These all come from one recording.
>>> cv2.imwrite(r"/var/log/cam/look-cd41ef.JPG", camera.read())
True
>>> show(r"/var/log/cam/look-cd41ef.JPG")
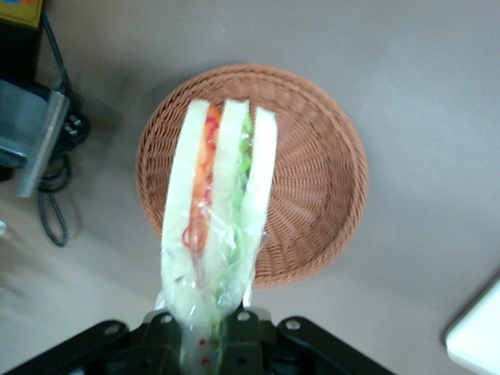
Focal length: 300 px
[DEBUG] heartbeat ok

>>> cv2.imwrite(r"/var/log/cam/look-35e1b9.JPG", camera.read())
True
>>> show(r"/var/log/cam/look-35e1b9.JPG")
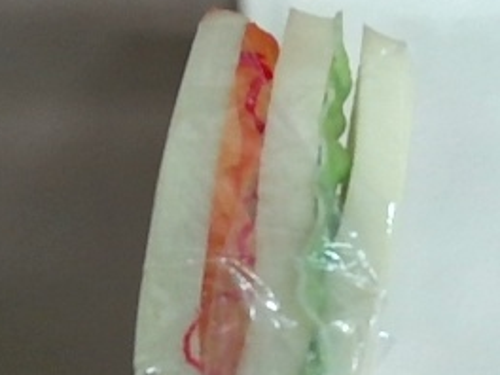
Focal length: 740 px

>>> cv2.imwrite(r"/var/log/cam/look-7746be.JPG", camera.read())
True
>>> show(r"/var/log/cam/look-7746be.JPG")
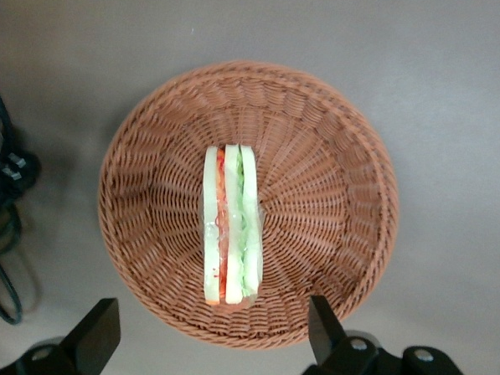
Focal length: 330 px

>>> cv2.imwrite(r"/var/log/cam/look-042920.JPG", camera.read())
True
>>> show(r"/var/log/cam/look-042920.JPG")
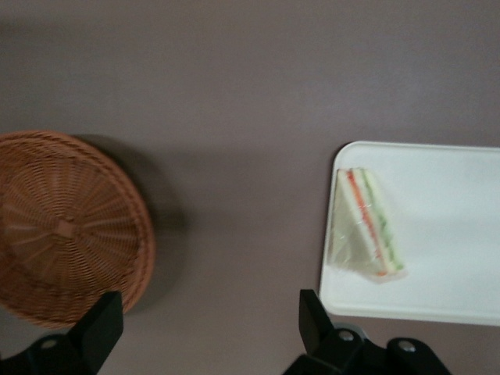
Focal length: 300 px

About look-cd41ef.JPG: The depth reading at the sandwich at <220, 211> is 5.3 inches.
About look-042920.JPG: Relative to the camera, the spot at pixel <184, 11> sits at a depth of 15.3 inches.
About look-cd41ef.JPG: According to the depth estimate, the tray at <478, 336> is 18.4 inches from the camera.
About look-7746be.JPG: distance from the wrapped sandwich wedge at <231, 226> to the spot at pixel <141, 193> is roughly 5.1 inches
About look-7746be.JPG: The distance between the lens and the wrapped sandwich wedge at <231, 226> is 11.0 inches.
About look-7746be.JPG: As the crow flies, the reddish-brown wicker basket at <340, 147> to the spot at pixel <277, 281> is 6.6 inches.
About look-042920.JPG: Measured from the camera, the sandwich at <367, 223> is 17.0 inches away.
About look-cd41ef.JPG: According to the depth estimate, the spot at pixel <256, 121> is 6.7 inches from the camera.
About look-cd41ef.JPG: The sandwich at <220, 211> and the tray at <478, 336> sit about 21.2 inches from each other.
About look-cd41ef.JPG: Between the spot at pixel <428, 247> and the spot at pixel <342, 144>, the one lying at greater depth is the spot at pixel <428, 247>.
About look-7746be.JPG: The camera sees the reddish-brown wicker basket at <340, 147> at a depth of 12.6 inches.
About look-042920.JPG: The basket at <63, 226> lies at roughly 17.8 inches from the camera.
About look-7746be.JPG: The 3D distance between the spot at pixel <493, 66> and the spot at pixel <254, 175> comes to 10.2 inches.
